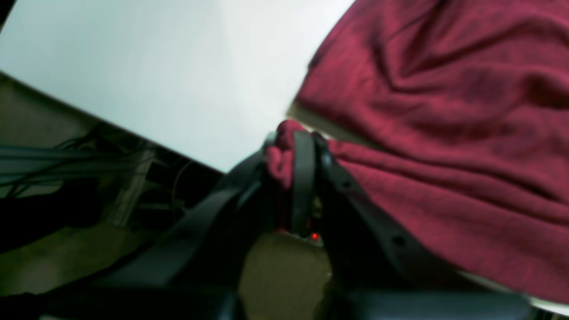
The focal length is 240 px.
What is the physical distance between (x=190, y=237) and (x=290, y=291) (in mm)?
940

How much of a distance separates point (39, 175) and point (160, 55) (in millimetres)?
542

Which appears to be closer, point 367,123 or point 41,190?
point 367,123

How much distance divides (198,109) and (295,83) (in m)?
0.054

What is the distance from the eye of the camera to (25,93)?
2.844 feet

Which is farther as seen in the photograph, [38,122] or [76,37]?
[38,122]

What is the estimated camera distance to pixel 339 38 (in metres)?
0.124

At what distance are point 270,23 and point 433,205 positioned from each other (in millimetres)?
132

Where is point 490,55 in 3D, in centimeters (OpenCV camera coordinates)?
(11.1, -5.9, 13.2)

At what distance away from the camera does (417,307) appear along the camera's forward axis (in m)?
0.037

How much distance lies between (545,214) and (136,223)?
0.954 metres

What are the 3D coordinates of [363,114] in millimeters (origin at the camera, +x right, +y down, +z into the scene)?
(38, -24, 123)

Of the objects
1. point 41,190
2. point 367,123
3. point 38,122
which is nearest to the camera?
point 367,123

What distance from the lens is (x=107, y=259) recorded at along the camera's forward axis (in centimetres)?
84.2

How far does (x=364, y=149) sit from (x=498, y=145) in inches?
2.88

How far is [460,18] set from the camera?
129 mm

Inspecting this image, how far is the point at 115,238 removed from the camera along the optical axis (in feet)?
2.764

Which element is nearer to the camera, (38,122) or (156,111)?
(156,111)

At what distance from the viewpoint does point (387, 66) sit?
0.416 ft

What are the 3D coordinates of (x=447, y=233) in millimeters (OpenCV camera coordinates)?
(85, 38, 129)

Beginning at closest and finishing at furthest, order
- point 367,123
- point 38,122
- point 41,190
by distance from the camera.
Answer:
point 367,123 → point 41,190 → point 38,122

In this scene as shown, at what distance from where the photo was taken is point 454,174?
128 millimetres

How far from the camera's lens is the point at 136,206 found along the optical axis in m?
0.804
